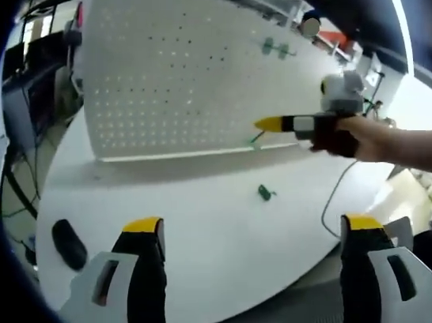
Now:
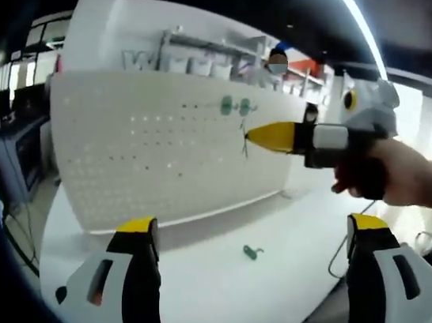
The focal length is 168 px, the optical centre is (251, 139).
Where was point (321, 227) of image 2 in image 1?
[330, 187]
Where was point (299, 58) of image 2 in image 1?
[330, 29]
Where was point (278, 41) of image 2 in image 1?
[312, 8]
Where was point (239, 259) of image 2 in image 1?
[252, 199]
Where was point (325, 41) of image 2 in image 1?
[360, 19]
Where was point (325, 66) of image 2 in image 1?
[355, 43]
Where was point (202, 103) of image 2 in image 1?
[246, 38]
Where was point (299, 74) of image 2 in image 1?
[328, 44]
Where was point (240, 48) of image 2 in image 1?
[273, 7]
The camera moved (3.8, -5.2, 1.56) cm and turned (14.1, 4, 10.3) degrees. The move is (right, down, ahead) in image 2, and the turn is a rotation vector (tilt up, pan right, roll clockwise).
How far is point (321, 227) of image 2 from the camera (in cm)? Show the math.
Same point in image 1: (330, 187)
Lens distortion: too large to triangulate
Depth by eye ≈ 45.7 cm
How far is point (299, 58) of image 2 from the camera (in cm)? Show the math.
Same point in image 1: (330, 29)
Lens distortion: too large to triangulate
Depth by eye ≈ 391.3 cm
